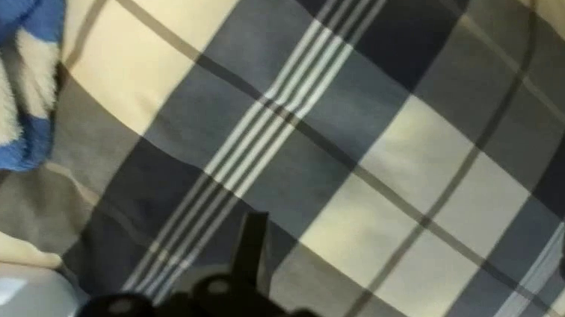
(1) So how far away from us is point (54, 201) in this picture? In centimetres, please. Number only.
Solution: 44.7
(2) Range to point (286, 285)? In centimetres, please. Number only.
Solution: 46.6
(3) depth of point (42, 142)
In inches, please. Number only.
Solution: 16.4
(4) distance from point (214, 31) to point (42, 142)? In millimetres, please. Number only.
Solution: 151
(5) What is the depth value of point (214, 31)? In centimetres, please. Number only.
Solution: 40.4
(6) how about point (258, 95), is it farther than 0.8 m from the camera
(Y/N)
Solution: N
